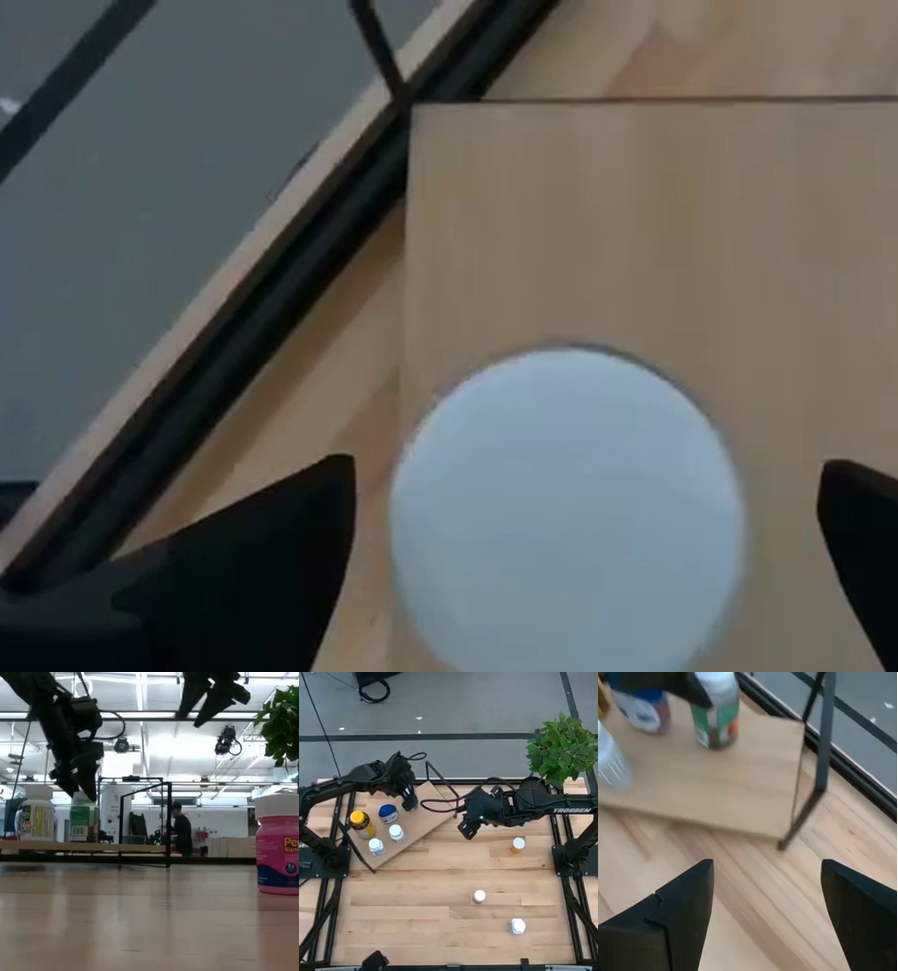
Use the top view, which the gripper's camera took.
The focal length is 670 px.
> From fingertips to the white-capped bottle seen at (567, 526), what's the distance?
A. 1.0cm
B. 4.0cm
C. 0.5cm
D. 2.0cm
D
